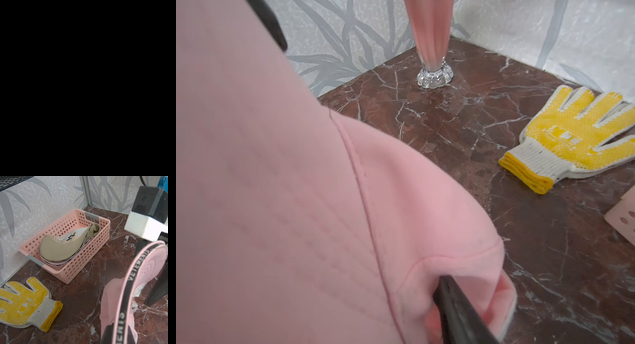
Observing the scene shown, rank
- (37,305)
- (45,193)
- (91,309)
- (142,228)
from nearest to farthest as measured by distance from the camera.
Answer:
(142,228), (91,309), (37,305), (45,193)

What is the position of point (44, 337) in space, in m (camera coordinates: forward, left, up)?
(0.369, 0.100, -0.197)

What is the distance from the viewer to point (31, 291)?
1.509 feet

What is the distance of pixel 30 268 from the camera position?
1.802 ft

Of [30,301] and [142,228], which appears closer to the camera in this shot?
[142,228]

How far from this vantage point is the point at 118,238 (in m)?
0.549

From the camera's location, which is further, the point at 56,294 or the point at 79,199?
the point at 79,199

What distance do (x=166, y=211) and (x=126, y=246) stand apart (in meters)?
0.409

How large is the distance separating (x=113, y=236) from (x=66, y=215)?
231 mm

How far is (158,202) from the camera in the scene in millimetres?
99

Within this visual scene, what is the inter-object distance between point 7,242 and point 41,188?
25.1 cm

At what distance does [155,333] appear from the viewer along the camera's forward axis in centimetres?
28.4

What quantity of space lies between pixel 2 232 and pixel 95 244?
32.2cm

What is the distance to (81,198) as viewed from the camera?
0.789 m

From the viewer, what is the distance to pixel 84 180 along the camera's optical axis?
0.739 m

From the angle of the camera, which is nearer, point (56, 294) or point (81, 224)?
point (56, 294)

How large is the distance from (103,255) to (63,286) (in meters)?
0.185

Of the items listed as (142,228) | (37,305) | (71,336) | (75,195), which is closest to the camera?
(142,228)

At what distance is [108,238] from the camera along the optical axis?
543mm

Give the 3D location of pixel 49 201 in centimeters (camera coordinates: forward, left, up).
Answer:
(63.3, 14.7, 25.3)

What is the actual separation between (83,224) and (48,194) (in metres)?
0.190

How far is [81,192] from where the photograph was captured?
78.3 centimetres

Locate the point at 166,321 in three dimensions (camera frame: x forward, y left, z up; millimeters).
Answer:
(292, -228, -163)
